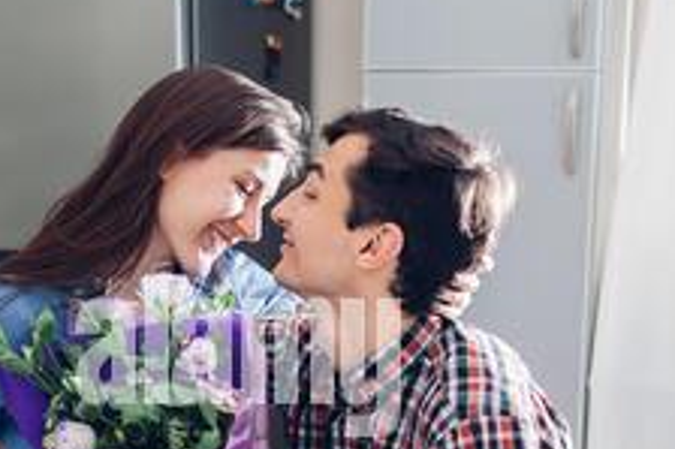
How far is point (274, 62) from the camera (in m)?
2.81
